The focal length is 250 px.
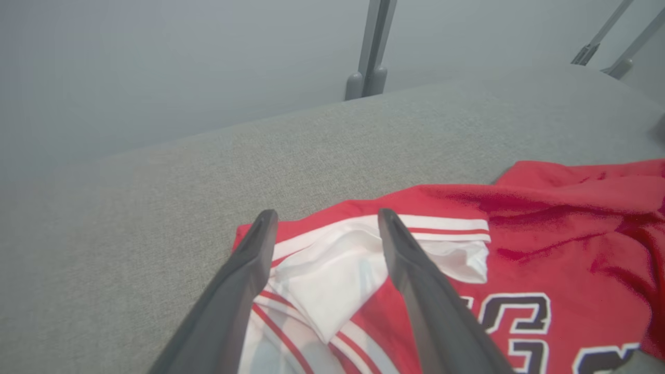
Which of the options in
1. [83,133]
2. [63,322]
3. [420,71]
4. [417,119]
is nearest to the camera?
[63,322]

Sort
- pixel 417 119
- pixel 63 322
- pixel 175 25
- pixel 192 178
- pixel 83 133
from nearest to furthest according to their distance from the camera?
pixel 63 322
pixel 192 178
pixel 417 119
pixel 175 25
pixel 83 133

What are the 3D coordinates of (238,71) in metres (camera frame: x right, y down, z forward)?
(-0.174, -0.236, 0.461)

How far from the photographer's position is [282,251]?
0.15 meters

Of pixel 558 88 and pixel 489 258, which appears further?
pixel 558 88

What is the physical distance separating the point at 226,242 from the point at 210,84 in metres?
0.39

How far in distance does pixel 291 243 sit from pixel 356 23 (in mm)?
514

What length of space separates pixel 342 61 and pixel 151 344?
1.878 feet

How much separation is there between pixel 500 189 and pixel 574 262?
2.63 inches

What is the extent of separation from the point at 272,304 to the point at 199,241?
0.08 metres

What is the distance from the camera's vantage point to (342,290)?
140mm

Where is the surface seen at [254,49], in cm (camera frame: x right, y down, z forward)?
(-14.0, -26.8, 44.5)

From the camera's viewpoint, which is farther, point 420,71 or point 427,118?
point 420,71

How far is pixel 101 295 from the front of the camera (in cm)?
15.9

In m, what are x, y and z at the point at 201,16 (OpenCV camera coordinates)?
(-0.201, -0.279, 0.375)

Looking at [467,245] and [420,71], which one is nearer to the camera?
[467,245]

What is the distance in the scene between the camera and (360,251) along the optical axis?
0.16 m

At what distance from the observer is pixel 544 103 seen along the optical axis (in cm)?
35.4

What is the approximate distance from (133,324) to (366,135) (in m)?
0.25

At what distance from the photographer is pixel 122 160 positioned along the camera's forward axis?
23.7 cm

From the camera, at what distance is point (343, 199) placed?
8.52 inches

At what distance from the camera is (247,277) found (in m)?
0.08

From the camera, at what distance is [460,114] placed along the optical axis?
31.2cm
